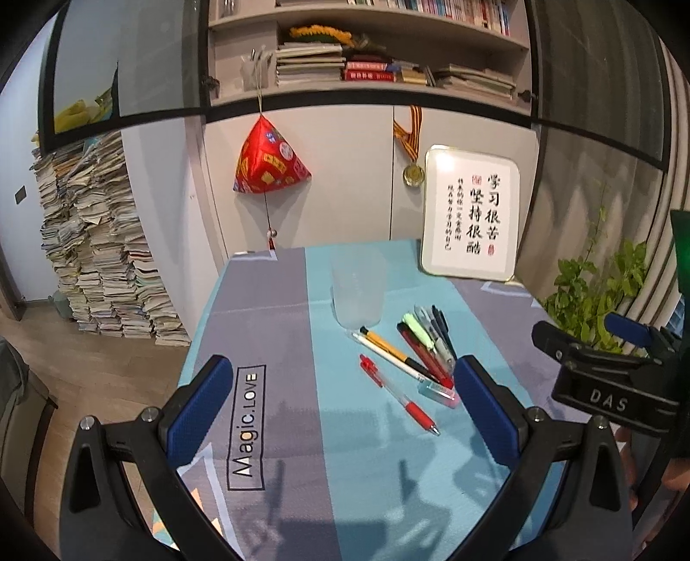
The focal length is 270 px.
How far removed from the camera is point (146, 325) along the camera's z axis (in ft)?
3.14

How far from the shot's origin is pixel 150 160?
52.1 cm

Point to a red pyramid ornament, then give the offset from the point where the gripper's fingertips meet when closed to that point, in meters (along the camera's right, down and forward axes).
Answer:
(270,162), offset (-0.168, -0.297, 0.394)

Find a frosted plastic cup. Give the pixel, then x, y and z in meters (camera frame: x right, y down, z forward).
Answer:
[357,291], at (0.013, 0.013, 0.337)

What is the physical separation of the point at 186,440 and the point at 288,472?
0.19 meters

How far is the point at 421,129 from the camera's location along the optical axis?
2.054 ft

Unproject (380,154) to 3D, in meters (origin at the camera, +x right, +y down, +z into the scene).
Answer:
(0.093, -0.348, 0.663)

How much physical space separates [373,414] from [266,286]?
29.4 centimetres

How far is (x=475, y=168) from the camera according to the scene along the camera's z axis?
422 millimetres

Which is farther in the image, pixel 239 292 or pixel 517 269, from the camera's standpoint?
pixel 517 269

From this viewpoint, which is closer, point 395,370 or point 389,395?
point 389,395

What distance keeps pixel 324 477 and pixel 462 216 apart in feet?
1.49

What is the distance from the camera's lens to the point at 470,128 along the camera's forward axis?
0.62 m

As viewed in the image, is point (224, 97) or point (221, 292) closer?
point (221, 292)

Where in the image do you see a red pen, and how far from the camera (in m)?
(399, 397), 0.278 m

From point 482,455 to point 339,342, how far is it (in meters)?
0.23

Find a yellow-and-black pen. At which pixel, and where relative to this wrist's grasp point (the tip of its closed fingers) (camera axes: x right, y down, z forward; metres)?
[397, 352], offset (0.065, 0.056, 0.197)

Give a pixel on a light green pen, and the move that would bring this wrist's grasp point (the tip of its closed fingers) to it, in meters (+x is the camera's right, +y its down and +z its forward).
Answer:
(421, 332), offset (0.099, 0.033, 0.208)

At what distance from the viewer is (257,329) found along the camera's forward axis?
370 mm

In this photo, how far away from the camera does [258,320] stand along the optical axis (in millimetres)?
387

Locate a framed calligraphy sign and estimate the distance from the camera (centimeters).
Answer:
(472,214), 43.9 centimeters

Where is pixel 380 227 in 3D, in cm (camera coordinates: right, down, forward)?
(10.2, -16.7, 79.3)

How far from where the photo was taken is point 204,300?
2.654 ft
